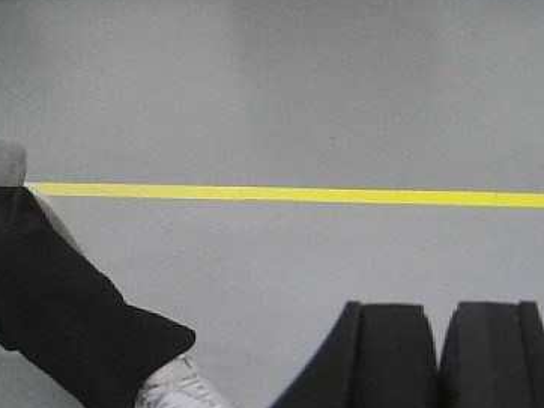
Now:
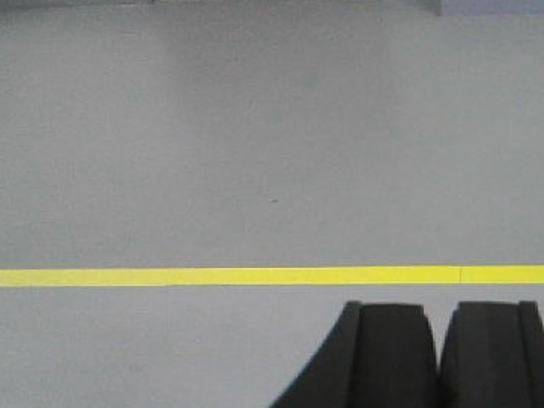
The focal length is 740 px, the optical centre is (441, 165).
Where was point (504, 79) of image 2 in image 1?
[540, 43]
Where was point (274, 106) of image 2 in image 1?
[330, 61]
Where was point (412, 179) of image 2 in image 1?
[454, 124]
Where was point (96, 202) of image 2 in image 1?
[177, 135]
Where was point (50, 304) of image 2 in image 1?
[142, 212]
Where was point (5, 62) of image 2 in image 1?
[89, 21]
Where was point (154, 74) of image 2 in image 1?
[222, 33]
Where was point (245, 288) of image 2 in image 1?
[308, 204]
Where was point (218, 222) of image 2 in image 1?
[283, 153]
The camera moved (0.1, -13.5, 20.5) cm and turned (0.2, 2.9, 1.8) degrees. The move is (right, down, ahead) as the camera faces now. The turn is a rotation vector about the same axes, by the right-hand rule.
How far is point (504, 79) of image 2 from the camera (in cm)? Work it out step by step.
In image 1: (540, 43)
Lens distortion: small
Corrected for the turn = (540, 43) rotated by (-0.2, -2.9, -1.8) degrees = (498, 44)
Shift in y = 44 − 79 = -35 px
Pixels from centre = 44 − 165 = -121 px
Depth = (focal length × move down − pixels from centre × move ahead) ÷ shift = (740 × (-13.5) − (-121) × 20.5) ÷ (-35) = (-9990 − (-2480.5)) ÷ (-35) = -7509.5 ÷ (-35) = 214.6 cm
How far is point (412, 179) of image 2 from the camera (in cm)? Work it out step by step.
In image 1: (454, 124)
Lens distortion: small
Corrected for the turn = (454, 124) rotated by (-0.2, -2.9, -1.8) degrees = (415, 127)
Shift in y = 127 − 179 = -52 px
Pixels from centre = 127 − 165 = -38 px
Depth = (focal length × move down − pixels from centre × move ahead) ÷ shift = (740 × (-13.5) − (-38) × 20.5) ÷ (-52) = (-9990 − (-779)) ÷ (-52) = -9211 ÷ (-52) = 177.1 cm
